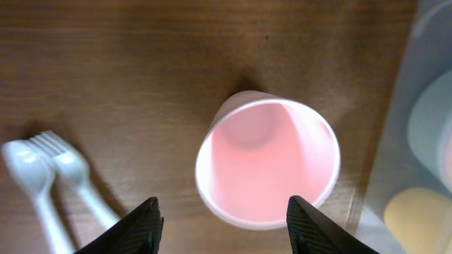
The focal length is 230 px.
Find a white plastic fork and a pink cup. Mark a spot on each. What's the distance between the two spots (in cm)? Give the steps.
White plastic fork: at (71, 164), depth ≈ 20.7 cm
Pink cup: at (277, 140), depth ≈ 19.3 cm
Offset in the image plane ≈ 18.5 cm
Depth offset = 20.7 - 19.3 = 1.4 cm
Distance = sqrt(offset in the image plane^2 + depth offset^2) = sqrt(18.5^2 + 1.4^2) = 18.6 cm
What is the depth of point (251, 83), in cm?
19.4
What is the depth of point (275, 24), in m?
0.18
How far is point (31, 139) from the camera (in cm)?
19.9
